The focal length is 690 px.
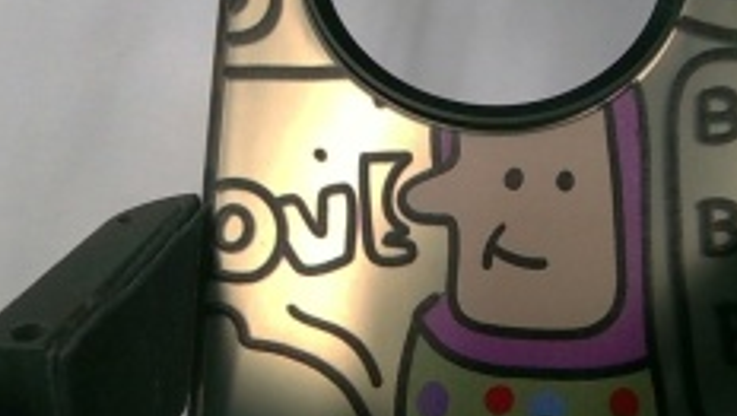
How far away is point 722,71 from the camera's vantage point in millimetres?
85

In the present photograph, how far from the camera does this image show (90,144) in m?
0.213

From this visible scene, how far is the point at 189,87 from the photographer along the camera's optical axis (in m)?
0.222

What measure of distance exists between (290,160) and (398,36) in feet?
0.070

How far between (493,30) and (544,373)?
0.044 meters

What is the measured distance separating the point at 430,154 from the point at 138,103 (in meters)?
0.157

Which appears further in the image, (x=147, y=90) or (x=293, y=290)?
(x=147, y=90)

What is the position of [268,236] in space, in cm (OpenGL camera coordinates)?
(-1.2, -0.4, -8.7)

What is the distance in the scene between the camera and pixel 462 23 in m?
0.089

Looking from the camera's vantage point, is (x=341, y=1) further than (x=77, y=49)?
No

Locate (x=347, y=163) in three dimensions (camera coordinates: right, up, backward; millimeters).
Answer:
(-2, 6, -87)

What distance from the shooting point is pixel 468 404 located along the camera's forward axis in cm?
8.1

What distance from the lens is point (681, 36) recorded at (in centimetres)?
8.6

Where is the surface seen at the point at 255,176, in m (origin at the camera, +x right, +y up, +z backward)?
(-0.014, 0.004, -0.088)

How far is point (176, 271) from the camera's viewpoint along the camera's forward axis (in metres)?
0.082

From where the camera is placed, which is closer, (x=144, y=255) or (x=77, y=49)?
(x=144, y=255)

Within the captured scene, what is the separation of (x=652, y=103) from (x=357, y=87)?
0.037 meters

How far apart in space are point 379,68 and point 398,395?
4.1cm

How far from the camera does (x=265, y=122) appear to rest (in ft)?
0.292

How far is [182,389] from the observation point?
84mm

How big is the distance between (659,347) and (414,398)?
30 millimetres
